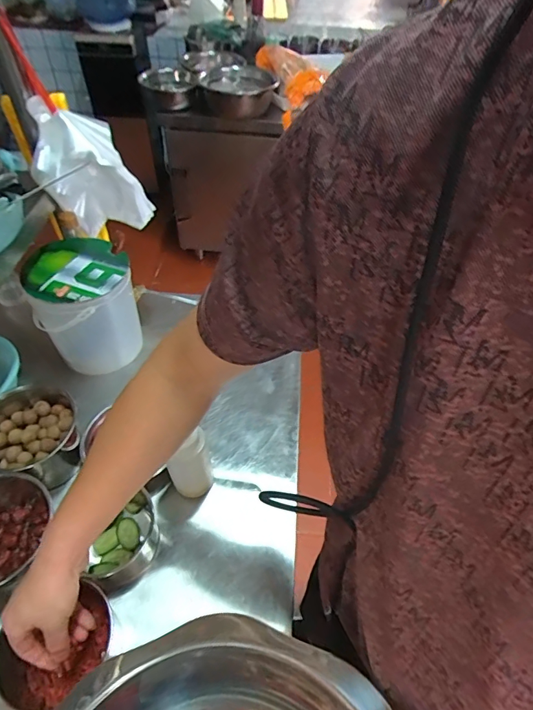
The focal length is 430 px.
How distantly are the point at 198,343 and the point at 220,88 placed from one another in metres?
1.57

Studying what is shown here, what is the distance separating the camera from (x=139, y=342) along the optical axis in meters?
0.88

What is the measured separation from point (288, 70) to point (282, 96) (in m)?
0.11

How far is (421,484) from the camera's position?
25.8cm

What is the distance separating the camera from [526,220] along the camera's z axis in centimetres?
17.9

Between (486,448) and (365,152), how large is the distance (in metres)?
0.17

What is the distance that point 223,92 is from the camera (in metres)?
1.63

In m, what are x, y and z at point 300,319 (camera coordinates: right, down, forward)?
(0.024, -0.024, 0.300)

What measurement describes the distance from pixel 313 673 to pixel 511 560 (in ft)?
0.77

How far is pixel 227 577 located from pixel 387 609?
0.38 m

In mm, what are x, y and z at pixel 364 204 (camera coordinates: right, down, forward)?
(49, -76, 217)

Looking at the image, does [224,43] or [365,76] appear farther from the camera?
[224,43]

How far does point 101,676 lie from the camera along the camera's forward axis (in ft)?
1.32

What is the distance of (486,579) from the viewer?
0.840 ft

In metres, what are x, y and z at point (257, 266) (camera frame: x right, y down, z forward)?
(-0.006, -0.060, 0.294)

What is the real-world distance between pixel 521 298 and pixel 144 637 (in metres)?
0.64

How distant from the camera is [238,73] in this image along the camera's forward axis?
5.477 feet

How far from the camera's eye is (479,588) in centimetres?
26.2

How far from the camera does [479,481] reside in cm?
24.3

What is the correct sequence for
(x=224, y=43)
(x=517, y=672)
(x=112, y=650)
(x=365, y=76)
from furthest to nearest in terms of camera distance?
(x=224, y=43), (x=112, y=650), (x=517, y=672), (x=365, y=76)

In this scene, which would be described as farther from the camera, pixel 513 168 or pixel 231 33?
pixel 231 33

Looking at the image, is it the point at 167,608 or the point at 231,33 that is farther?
the point at 231,33

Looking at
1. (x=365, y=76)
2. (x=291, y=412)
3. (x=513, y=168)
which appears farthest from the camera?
(x=291, y=412)
